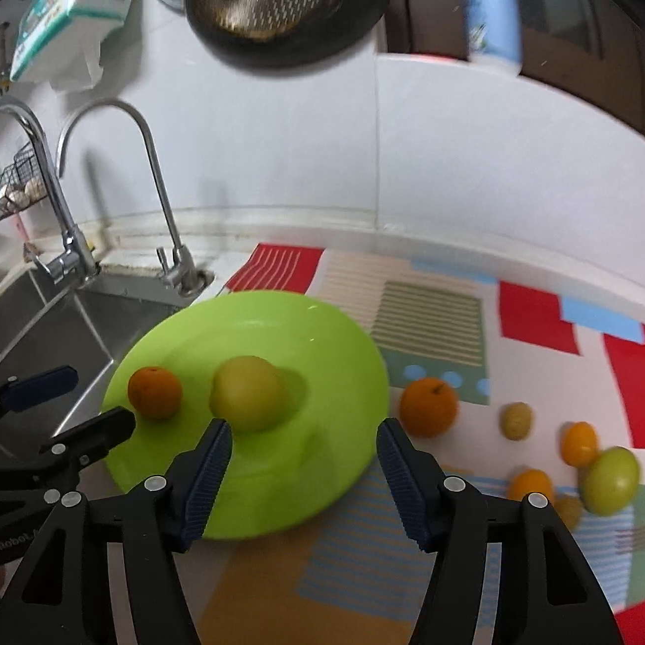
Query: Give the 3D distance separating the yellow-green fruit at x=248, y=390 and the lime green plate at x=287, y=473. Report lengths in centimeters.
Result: 5.6
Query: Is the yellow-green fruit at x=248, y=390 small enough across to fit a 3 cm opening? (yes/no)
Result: no
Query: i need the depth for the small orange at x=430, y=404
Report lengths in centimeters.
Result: 17.5
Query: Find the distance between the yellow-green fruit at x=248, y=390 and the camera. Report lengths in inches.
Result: 7.2
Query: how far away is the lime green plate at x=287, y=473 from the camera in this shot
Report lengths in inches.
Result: 6.8
